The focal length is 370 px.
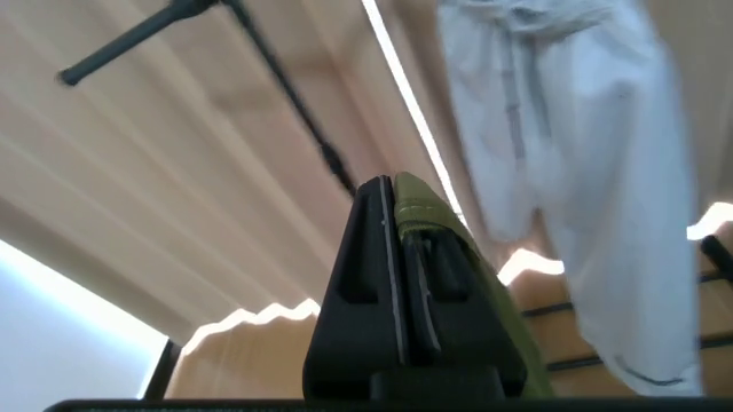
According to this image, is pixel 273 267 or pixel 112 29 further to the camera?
pixel 273 267

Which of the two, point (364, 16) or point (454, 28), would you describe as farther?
point (364, 16)

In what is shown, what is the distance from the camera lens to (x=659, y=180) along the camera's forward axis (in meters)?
0.333

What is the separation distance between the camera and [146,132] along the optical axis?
0.894m

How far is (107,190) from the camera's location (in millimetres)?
1054

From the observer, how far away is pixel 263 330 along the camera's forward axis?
1555mm

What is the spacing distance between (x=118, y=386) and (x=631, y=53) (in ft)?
5.811

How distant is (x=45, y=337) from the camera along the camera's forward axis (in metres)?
1.221

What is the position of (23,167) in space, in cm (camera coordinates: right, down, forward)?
(-94.2, -10.4, 101.9)

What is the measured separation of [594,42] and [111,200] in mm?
1223

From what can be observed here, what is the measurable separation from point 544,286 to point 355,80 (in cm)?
86.5

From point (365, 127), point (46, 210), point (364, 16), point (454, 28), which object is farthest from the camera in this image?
point (46, 210)

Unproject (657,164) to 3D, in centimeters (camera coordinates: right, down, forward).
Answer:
(25.5, -3.6, 32.3)

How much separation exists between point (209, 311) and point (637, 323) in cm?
150.5

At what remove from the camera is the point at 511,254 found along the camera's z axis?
117.2cm

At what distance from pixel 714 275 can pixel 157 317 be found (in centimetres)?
186.9

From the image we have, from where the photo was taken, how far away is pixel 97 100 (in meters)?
0.835

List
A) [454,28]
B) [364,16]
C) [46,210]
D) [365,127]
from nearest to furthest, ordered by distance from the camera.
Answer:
[454,28] < [364,16] < [365,127] < [46,210]

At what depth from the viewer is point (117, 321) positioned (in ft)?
4.718

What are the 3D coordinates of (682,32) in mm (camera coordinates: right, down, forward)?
(563, -308, 662)

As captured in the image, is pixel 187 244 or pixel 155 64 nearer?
pixel 155 64

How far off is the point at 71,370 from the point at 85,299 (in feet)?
0.784

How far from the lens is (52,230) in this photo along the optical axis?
47.69 inches
